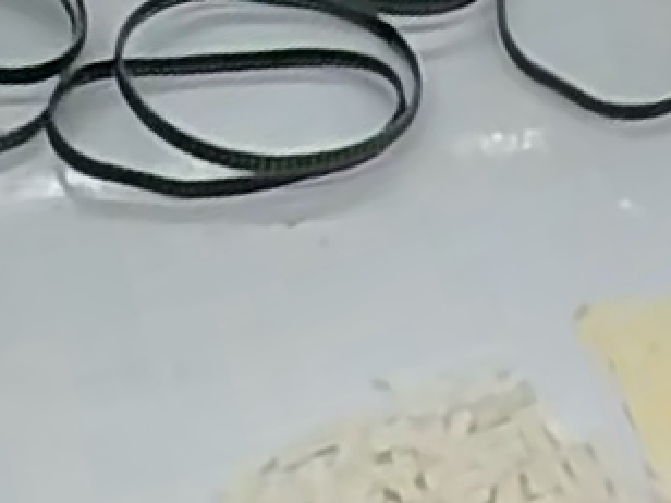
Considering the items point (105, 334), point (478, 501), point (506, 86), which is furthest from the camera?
point (506, 86)

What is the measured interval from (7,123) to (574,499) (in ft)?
0.450

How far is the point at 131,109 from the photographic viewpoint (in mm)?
311

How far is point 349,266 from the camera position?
0.300 metres

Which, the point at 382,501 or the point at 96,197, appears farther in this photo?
the point at 96,197

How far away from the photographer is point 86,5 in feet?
1.082

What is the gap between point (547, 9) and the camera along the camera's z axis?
0.340 metres

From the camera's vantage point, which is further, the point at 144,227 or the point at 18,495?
the point at 144,227

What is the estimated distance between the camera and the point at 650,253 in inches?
11.93

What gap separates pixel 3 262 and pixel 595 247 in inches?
4.59

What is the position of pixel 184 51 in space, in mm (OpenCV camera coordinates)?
(-32, -43, 323)

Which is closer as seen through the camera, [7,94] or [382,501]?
[382,501]

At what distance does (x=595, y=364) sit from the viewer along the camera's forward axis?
28.7 cm

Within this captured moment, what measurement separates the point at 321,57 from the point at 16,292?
0.271ft

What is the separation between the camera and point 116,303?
0.292 metres

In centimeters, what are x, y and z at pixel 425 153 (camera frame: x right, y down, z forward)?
(1.9, -2.0, 31.6)

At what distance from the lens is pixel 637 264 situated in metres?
0.302

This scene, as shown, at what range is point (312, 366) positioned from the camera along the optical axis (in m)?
0.286

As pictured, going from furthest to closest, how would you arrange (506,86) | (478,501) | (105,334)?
(506,86) → (105,334) → (478,501)

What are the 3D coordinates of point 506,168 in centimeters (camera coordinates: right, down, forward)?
(3.5, -1.7, 31.5)

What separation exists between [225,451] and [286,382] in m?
0.018

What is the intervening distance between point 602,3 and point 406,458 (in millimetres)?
127

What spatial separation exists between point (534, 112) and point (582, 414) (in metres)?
0.074
